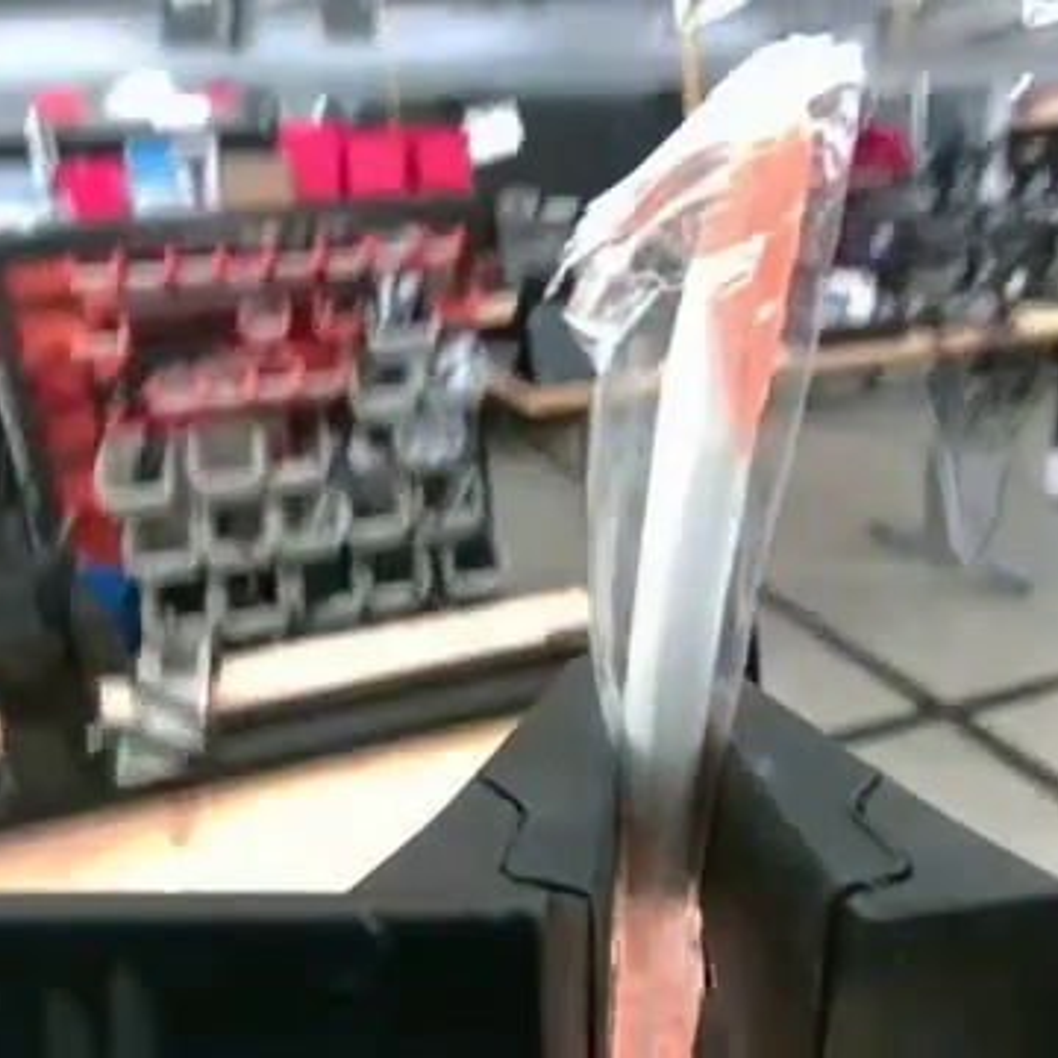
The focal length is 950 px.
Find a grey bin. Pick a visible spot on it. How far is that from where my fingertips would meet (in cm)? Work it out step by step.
Where the fingertips would meet: at (637, 696), depth ~ 10.9 cm
Grey bin: at (230, 439), depth ~ 213.5 cm
Forward = object depth - fingertip depth = 213.5 - 10.9 = 202.6 cm
Right of the fingertips ~ -71.9 cm
Down from the fingertips ~ -23.2 cm
Total distance = sqrt(forward**2 + right**2 + down**2) = sqrt(202.6**2 + (-71.9)**2 + (-23.2)**2) = 216.2 cm
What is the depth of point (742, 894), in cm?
7.7
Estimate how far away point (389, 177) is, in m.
2.061
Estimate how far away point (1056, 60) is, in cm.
468.8
